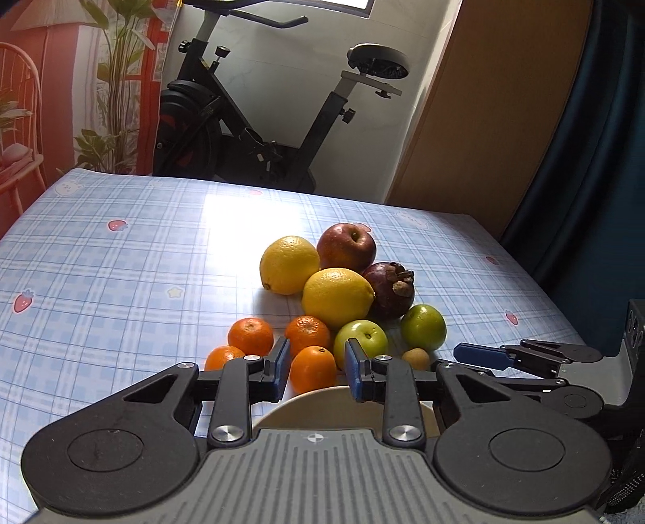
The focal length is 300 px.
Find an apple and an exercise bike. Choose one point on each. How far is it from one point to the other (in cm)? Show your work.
Apple: at (348, 246), depth ≈ 31.3 cm
Exercise bike: at (193, 148), depth ≈ 104.1 cm
Difference in the image plane ≈ 69.0 cm
Depth difference = 104.1 − 31.3 = 72.8 cm
Straight-line distance = √(difference in the image plane² + depth difference²) = √(69.0² + 72.8²) = 100.3 cm
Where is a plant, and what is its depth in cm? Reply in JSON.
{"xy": [111, 151], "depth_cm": 75.3}
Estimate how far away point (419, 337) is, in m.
0.27
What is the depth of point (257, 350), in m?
0.23
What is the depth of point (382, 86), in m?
0.80
